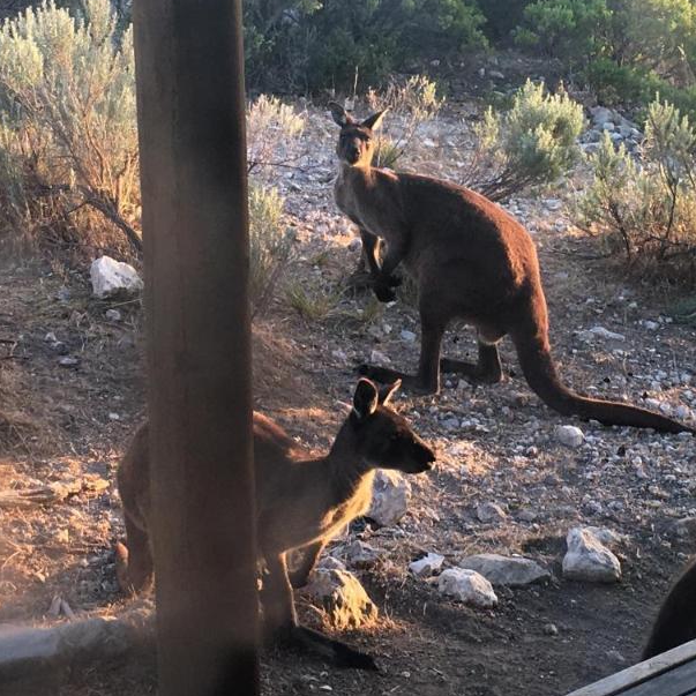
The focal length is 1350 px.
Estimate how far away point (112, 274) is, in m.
7.516
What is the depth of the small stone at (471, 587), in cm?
546.1
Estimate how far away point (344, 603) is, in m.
5.234
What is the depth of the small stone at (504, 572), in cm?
566.8
